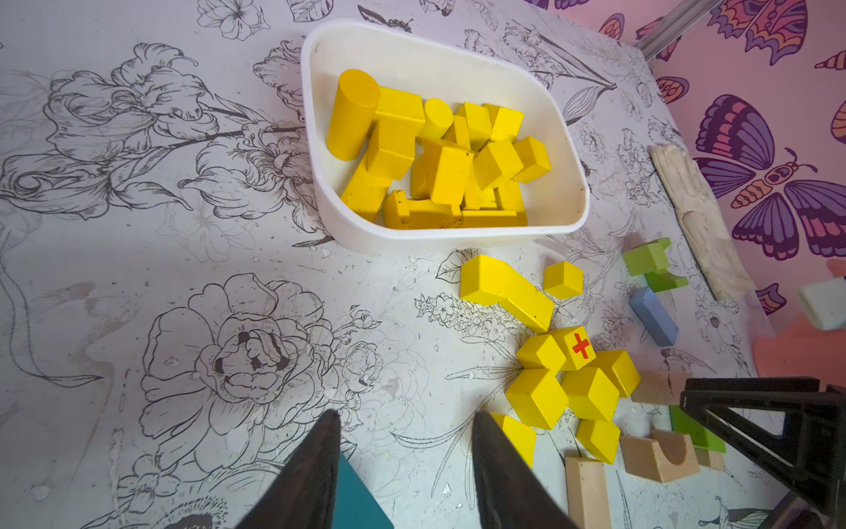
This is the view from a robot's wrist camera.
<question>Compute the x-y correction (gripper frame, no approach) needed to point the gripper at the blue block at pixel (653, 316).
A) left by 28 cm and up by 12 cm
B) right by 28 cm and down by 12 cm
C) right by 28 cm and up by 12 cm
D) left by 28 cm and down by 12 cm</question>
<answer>B</answer>
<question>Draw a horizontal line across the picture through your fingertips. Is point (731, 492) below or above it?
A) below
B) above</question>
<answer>A</answer>
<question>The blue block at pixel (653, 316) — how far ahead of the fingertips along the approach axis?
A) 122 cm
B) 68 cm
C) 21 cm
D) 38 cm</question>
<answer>C</answer>
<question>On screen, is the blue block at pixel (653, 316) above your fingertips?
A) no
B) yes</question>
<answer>B</answer>
